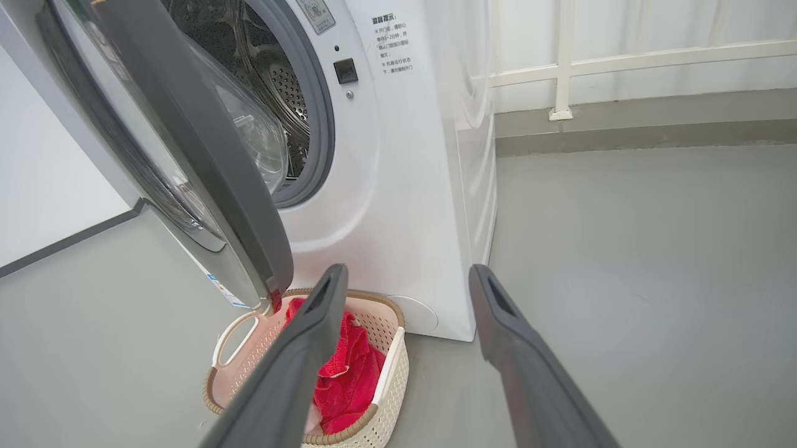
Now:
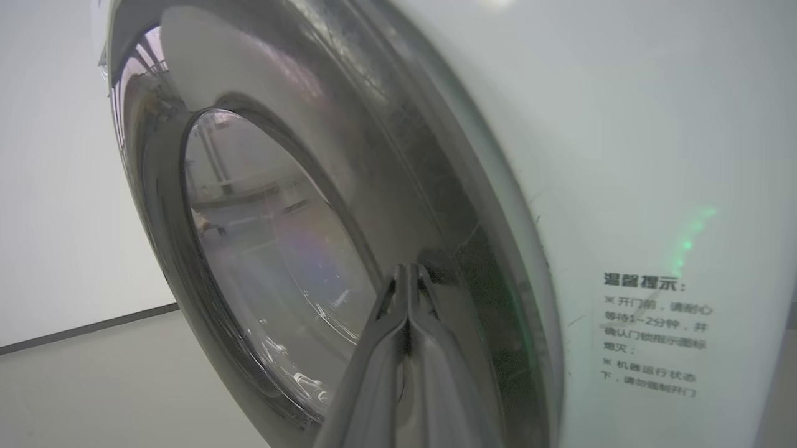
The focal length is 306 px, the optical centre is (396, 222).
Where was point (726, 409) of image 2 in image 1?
[418, 66]
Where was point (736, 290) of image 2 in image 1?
[407, 14]
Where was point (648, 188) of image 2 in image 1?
out of view
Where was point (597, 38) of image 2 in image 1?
out of view
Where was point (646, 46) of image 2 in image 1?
out of view
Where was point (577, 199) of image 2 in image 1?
out of view
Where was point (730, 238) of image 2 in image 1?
out of view
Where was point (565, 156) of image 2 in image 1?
out of view
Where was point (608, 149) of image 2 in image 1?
out of view
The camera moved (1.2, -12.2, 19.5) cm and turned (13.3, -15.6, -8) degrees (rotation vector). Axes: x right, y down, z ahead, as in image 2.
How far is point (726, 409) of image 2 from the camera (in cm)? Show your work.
In image 1: (418, 66)
Lens distortion: too large to triangulate
Depth ≈ 8.5 cm
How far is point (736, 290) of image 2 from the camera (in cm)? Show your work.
In image 1: (407, 14)
Lens distortion: too large to triangulate
Depth ≈ 7.5 cm
